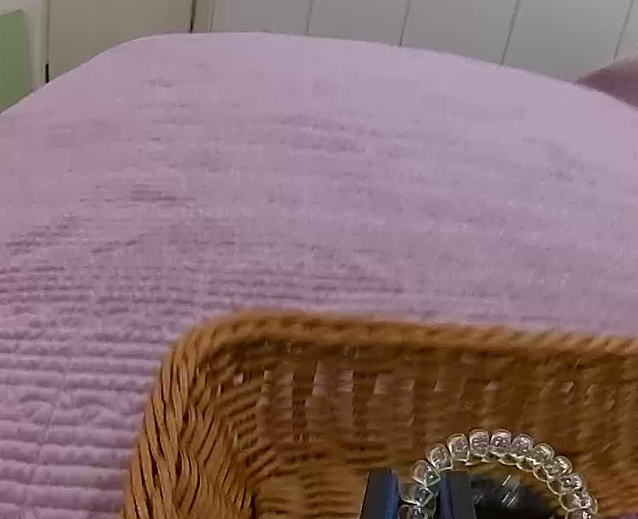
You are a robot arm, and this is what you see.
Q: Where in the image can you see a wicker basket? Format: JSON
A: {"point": [181, 448]}
